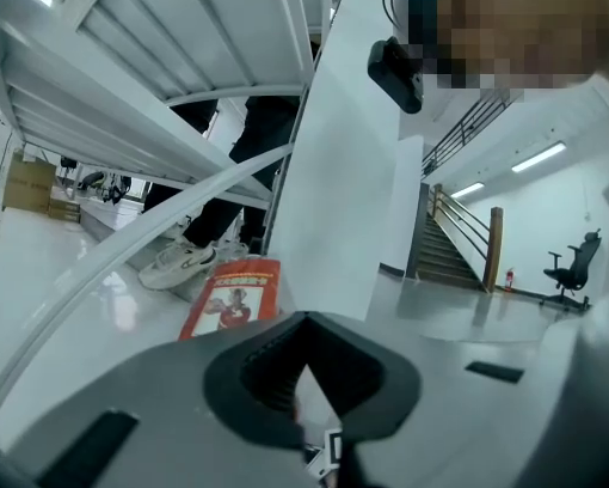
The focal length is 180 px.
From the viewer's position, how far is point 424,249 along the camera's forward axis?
2.753 m

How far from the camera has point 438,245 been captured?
113.53 inches

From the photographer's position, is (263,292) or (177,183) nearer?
(263,292)

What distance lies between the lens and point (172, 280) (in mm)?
496

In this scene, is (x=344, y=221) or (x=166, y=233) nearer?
(x=344, y=221)

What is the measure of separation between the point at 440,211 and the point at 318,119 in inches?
191.06

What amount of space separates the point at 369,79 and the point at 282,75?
0.318 meters

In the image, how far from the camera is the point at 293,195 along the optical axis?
340 mm

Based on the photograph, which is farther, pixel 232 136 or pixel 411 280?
pixel 232 136

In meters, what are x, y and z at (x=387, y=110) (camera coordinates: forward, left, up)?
(0.304, -0.180, 0.285)

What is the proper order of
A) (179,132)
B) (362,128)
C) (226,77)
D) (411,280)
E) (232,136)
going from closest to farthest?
(179,132) → (362,128) → (226,77) → (411,280) → (232,136)

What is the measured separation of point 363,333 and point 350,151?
33.3 centimetres

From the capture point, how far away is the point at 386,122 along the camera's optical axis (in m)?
0.306

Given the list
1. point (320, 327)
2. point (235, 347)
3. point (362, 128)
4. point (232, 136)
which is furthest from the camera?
point (232, 136)

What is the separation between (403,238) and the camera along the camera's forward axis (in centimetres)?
243.8

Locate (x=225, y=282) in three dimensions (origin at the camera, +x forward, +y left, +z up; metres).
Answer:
(0.177, 0.081, -0.041)

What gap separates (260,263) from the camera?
0.203m

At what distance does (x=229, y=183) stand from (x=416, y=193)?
9.184 feet

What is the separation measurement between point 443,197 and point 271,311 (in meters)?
5.292

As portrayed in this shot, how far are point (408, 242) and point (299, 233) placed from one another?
2492mm

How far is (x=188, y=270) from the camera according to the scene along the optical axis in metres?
0.533

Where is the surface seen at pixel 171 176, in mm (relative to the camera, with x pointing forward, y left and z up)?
(537, 484, 233)

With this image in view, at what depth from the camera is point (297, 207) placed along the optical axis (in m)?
0.339
